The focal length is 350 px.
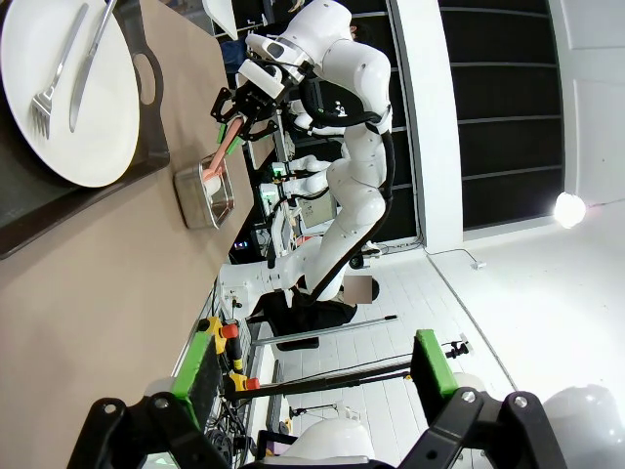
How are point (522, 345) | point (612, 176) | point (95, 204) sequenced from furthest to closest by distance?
point (612, 176)
point (522, 345)
point (95, 204)

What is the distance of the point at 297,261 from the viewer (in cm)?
113.4

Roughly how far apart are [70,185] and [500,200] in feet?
18.275

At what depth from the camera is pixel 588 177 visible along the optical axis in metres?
4.066

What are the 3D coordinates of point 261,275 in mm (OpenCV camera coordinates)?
(-162, 113, 1141)

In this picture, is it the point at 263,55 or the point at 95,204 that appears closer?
the point at 95,204

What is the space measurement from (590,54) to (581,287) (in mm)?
3166

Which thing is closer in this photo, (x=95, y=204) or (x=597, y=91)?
(x=95, y=204)

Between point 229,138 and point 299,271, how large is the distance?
601mm

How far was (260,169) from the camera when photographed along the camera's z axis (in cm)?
228.0

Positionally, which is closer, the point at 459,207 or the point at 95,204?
the point at 95,204

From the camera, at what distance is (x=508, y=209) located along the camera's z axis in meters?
4.922

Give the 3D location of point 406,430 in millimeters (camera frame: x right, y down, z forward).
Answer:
(753, 1494, 2448)

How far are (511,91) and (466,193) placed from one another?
171.1 centimetres

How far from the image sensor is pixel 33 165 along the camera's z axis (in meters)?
0.242

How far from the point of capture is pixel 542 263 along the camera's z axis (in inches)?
155.49

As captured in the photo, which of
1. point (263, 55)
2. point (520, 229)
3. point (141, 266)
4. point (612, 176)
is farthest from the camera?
point (520, 229)

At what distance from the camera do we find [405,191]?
5.020 meters

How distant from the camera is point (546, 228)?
15.493ft

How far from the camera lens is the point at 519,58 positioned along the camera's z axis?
408.4 cm

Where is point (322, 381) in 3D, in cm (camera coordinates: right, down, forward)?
(3.0, 36.2, 86.1)

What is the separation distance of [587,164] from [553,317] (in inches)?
104.41

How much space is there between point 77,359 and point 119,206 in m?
0.201
